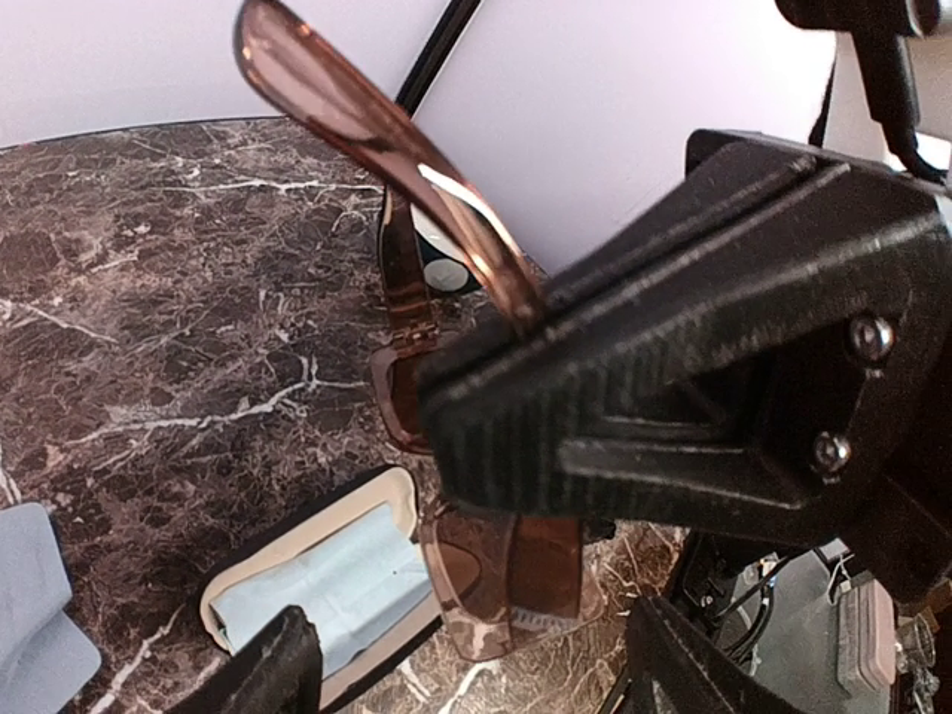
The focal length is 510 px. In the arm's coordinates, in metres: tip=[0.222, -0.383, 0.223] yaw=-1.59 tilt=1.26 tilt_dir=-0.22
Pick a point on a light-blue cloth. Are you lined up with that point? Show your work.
Light-blue cloth: pixel (362, 579)
Spot straight below the gripper: (277, 699)
Offset right in the image ≈ 0.039 m
Offset up in the image ≈ 0.081 m
Image right, in the arm's axes = (cos(yaw), sin(yaw)) = (cos(-1.59), sin(-1.59)) = (-0.019, -1.000)
Image up, in the arm's axes = (-sin(yaw), cos(yaw)) = (1.000, -0.019)
Move = offset right × image right + offset up × image up = 0.039 × (-0.019, -1.000) + 0.081 × (1.000, -0.019) = (0.080, -0.041) m
New position = tip + move = (0.222, -0.383) + (0.080, -0.041) = (0.302, -0.424) m
Distance to move = √(0.080² + (-0.041)²) = 0.090 m
Lined up (within 0.02 m)? 0.090 ≥ 0.02, so no
